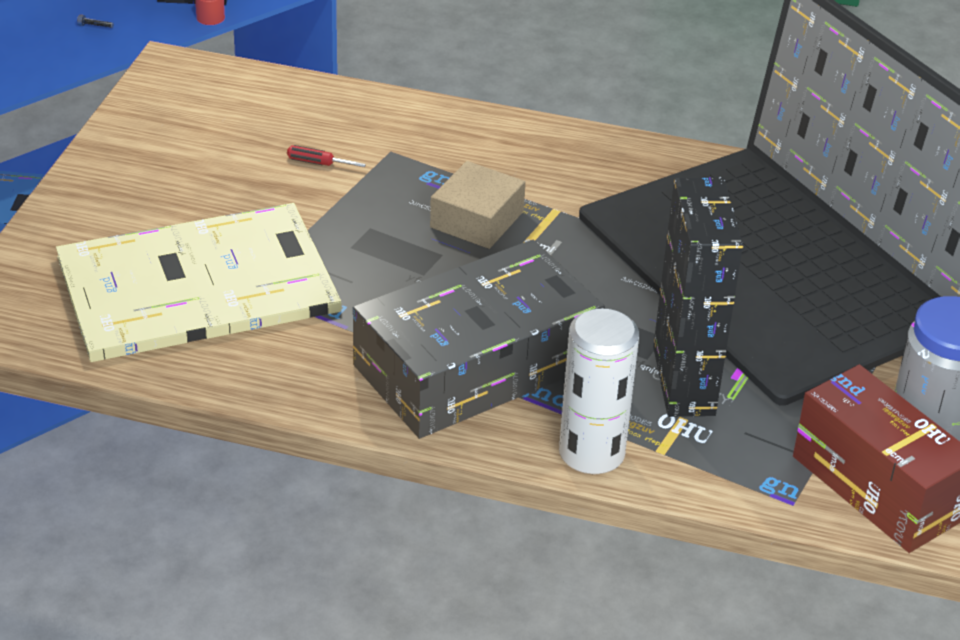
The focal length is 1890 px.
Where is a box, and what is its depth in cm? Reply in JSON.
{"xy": [696, 296], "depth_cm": 147.8}
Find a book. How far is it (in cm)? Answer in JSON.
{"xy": [195, 281], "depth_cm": 165.6}
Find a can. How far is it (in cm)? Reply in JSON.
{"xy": [598, 390], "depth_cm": 144.3}
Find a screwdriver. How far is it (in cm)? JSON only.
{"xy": [316, 156], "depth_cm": 180.8}
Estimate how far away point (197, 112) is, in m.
1.877
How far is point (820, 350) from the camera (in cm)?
161.4
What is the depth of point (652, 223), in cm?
174.4
